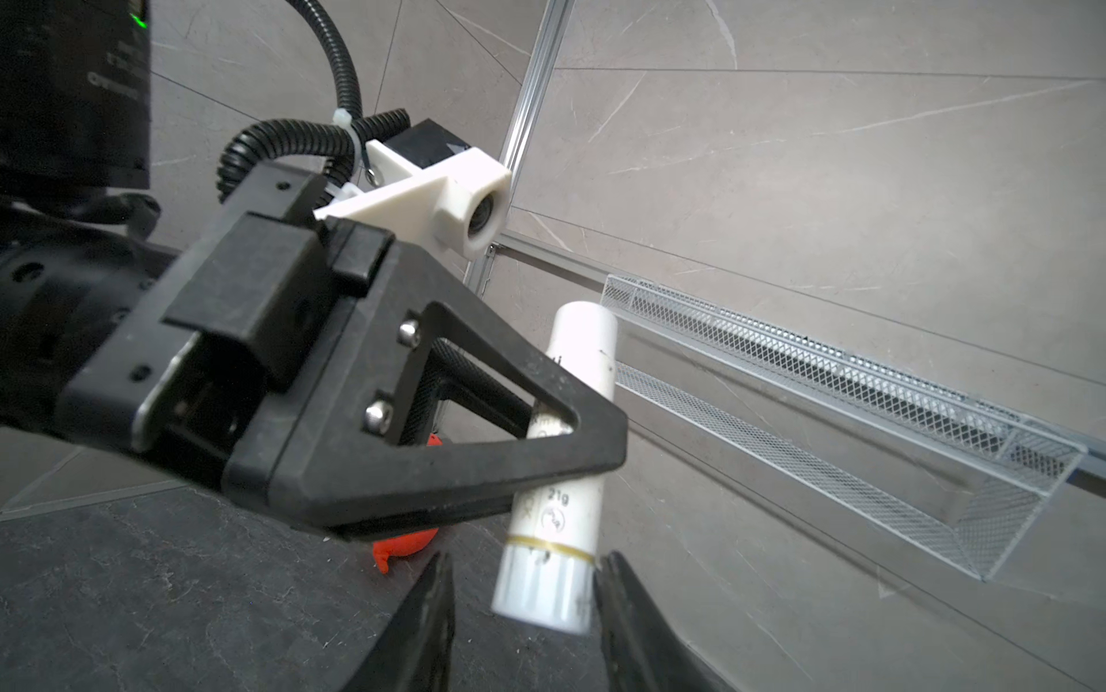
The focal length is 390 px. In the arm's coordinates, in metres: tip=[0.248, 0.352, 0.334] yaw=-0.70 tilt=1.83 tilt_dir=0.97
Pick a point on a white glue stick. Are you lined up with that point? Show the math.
White glue stick: pixel (543, 585)
Spot straight below the gripper: (524, 568)
Error right in the image ~ 0.006 m
Error up in the image ~ -0.002 m
Image right, in the arm's axes = (cos(yaw), sin(yaw)) = (cos(-0.70), sin(-0.70)) = (0.765, -0.644)
Image up, in the arm's axes = (-sin(yaw), cos(yaw)) = (0.644, 0.765)
Move = error right * image right + error up * image up = 0.006 * (0.765, -0.644) + (-0.002) * (0.644, 0.765) = (0.003, -0.005) m
Goal = tip + move = (0.248, 0.352) + (0.003, -0.005) = (0.251, 0.347) m
Length of the move = sqrt(0.003**2 + (-0.005)**2) = 0.006 m
Lined up (within 0.02 m)? 0.006 < 0.02, so yes
